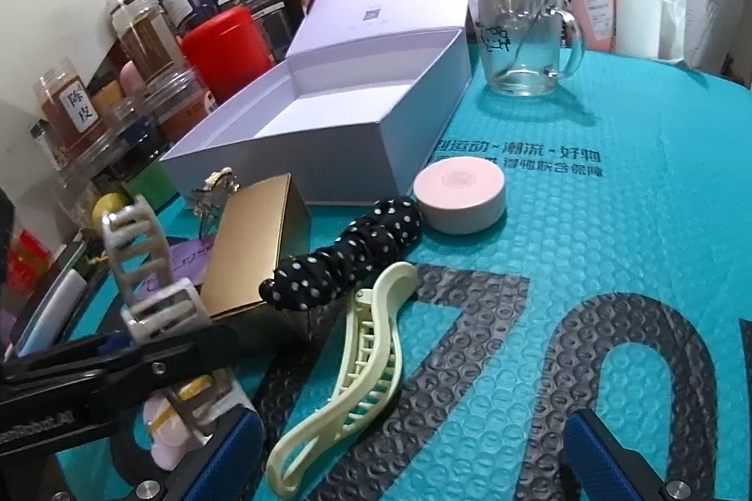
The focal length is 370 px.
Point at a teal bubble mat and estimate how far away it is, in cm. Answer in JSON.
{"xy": [629, 253], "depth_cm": 16.3}
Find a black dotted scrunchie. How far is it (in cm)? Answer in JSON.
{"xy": [356, 253], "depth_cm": 16.3}
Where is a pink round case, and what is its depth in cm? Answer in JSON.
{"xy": [460, 191], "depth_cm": 18.1}
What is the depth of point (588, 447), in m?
0.091
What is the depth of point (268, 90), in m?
0.346
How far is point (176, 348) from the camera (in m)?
0.117
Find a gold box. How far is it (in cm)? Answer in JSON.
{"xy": [254, 247], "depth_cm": 16.5}
